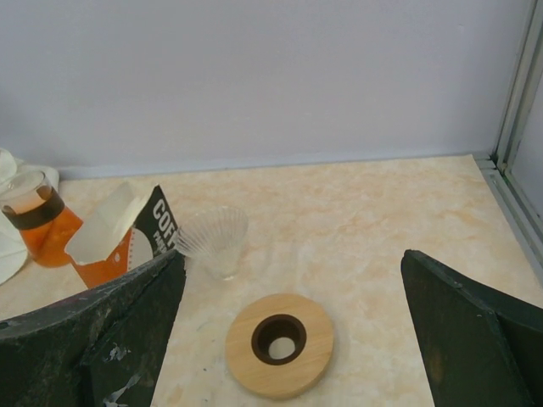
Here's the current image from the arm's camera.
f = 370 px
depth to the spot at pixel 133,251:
17.4 inches.
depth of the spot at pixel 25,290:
22.3 inches.
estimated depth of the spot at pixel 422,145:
26.5 inches.
